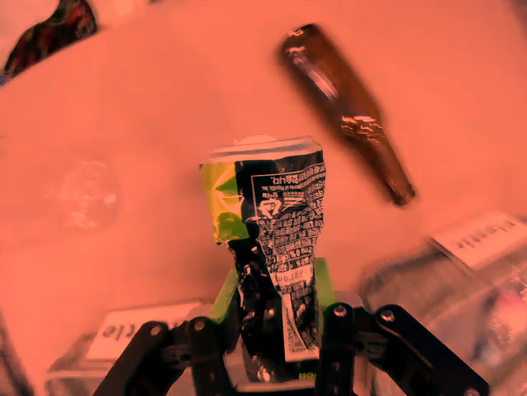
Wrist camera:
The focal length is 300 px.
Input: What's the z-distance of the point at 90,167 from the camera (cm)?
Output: 28.1 cm
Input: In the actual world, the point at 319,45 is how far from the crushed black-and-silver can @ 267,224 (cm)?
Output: 19.9 cm
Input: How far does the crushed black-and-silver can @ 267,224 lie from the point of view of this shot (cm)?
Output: 11.4 cm
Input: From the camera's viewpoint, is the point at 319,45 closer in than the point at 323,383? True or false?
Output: false
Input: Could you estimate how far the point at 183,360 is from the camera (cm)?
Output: 9.7 cm
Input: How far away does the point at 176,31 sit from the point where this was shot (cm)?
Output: 28.0 cm
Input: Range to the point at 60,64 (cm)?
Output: 27.7 cm
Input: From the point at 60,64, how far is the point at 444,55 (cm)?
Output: 47.1 cm
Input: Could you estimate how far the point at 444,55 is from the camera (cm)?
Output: 28.9 cm
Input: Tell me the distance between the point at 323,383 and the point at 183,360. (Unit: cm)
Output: 5.3 cm
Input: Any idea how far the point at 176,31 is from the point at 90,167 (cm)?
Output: 17.4 cm
